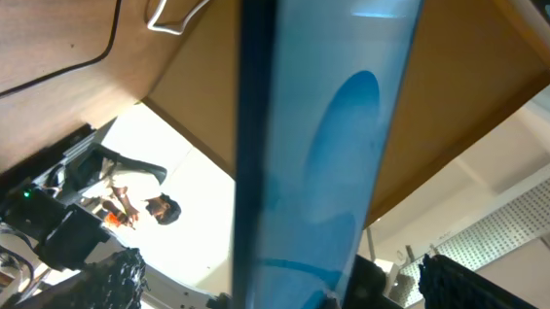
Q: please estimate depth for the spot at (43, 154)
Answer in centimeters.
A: 53.7 centimetres
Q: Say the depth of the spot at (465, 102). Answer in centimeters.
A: 85.4 centimetres
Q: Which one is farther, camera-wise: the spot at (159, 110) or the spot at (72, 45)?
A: the spot at (159, 110)
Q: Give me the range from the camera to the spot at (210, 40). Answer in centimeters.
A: 87.1 centimetres
